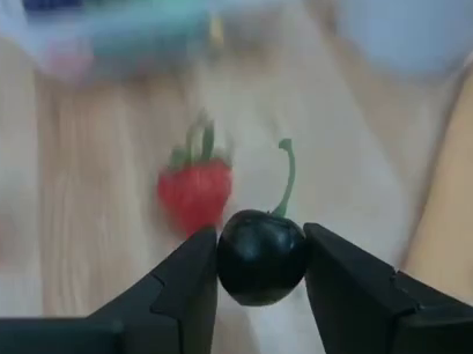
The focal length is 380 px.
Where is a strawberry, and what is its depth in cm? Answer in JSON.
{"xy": [196, 191], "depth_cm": 15.1}
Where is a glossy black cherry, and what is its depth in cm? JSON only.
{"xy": [260, 256], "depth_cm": 9.5}
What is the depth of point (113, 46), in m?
0.18
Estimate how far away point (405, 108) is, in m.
0.22
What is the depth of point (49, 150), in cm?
18.2
